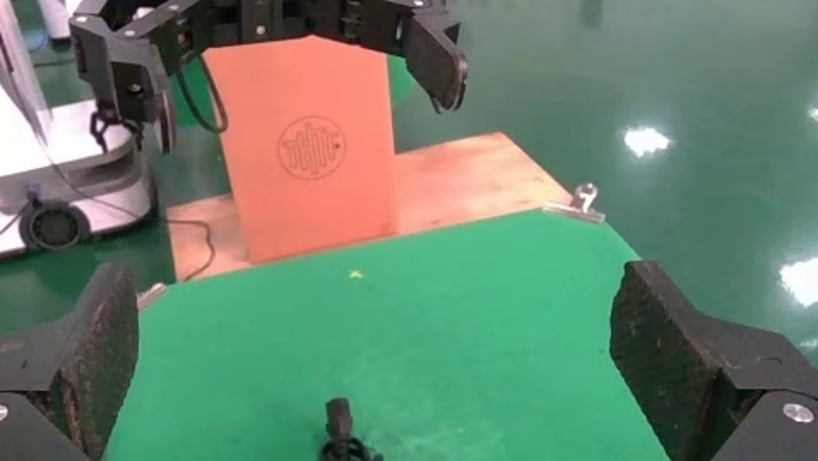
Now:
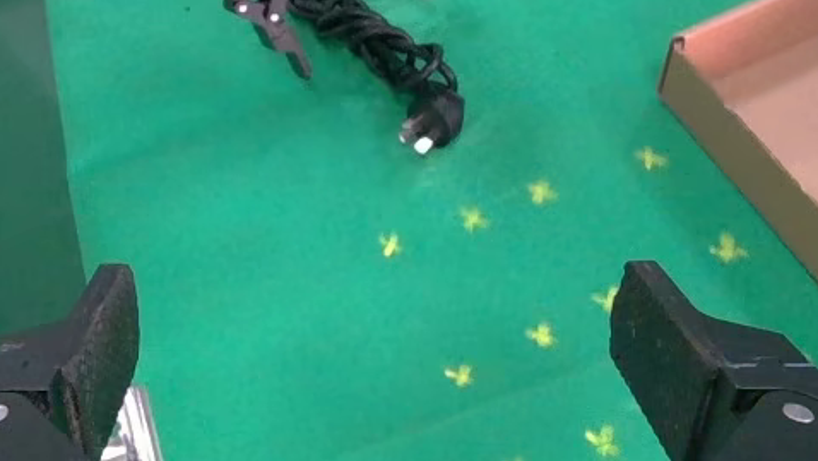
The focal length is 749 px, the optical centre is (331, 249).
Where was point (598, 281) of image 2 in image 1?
out of view
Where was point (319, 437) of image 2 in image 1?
out of view
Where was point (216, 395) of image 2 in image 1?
out of view
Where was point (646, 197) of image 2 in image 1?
out of view
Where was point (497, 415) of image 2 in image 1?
out of view
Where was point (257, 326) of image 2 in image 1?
out of view
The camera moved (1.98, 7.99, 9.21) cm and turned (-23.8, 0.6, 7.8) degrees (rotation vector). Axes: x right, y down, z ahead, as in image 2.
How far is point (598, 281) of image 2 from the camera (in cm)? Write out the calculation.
Same point in image 1: out of view, so can't triangulate
Depth by eye ≈ 40.8 cm
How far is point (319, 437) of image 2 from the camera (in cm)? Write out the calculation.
Same point in image 1: out of view, so can't triangulate
Depth by eye ≈ 37.7 cm
